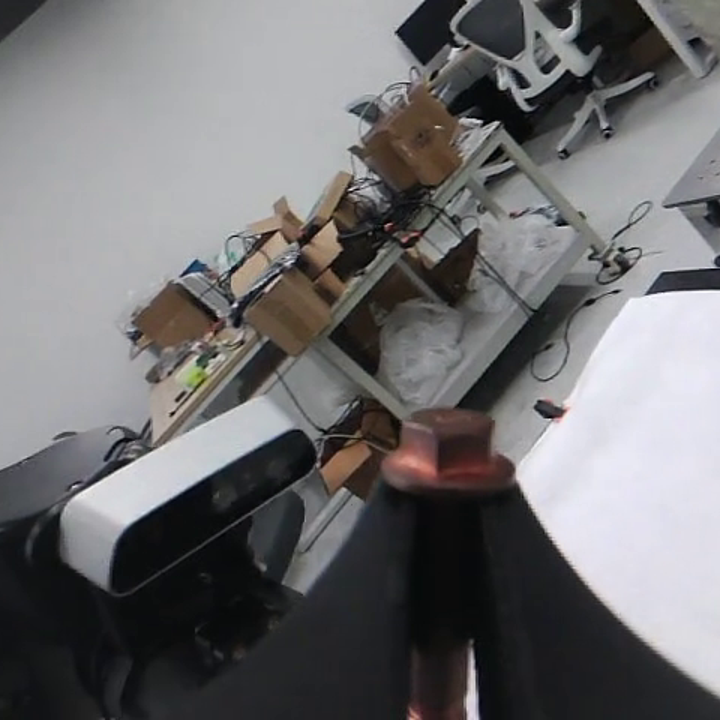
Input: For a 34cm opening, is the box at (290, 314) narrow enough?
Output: Yes.
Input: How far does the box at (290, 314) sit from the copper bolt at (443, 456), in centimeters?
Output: 217.4
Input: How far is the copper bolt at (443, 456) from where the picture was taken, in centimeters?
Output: 9.6
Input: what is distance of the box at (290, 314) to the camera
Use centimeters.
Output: 222.0
